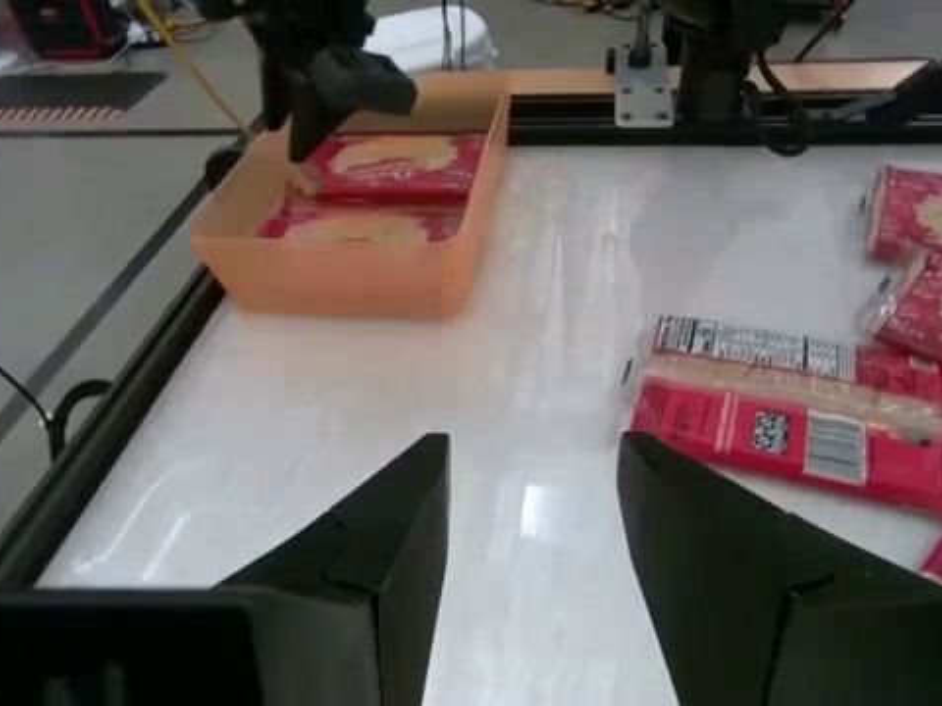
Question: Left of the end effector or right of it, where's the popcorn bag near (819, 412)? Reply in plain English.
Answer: Hmm, right.

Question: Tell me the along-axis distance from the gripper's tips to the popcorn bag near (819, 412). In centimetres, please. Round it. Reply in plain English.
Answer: 20 centimeters from the fingertips.

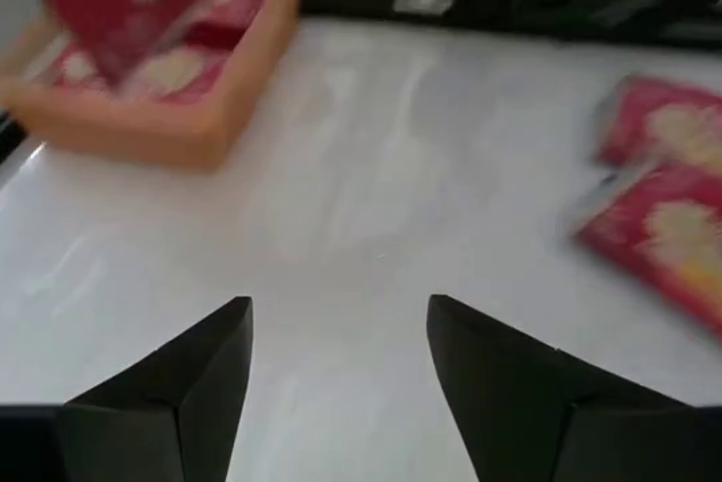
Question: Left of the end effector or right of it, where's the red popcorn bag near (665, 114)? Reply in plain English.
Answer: Hmm, right.

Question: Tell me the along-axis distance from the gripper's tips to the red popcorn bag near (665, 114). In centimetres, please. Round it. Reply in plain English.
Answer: 23 centimeters from the fingertips.

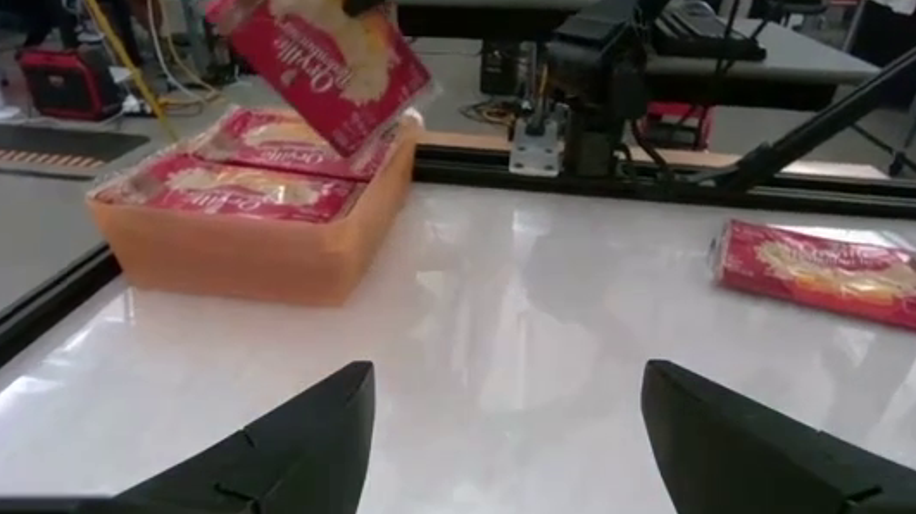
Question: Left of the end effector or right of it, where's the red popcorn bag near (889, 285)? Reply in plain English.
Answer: Hmm, right.

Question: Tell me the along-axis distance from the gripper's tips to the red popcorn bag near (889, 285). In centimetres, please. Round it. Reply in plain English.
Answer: 28 centimeters from the fingertips.

